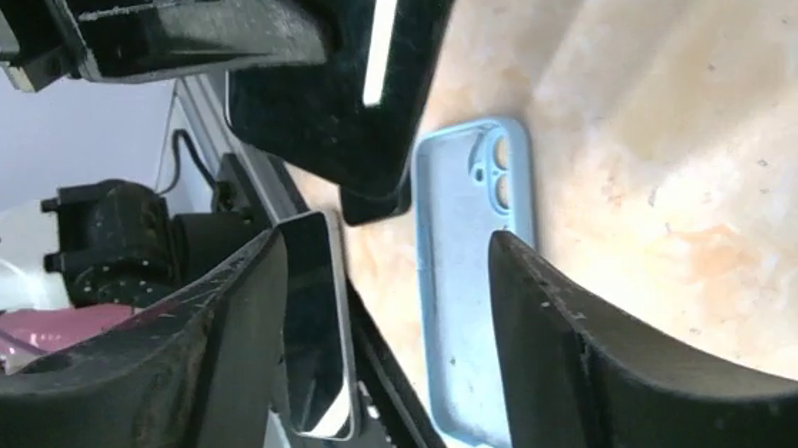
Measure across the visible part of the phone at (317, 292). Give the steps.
True size ≈ 14.7 cm
Opposite edges: (315, 211), (323, 437)
Size in the image = √((323 - 315)² + (437 - 211)²) = 226 px
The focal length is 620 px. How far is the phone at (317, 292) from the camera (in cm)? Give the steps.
Distance from the camera = focal length · true size / size in the image = 620 · 14.7 / 226 = 40.3 cm
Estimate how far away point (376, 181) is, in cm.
19.6
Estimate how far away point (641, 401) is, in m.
0.06
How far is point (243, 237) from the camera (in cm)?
49.0
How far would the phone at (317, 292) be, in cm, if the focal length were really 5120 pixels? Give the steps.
Distance from the camera = focal length · true size / size in the image = 5120 · 14.7 / 226 = 333.0 cm
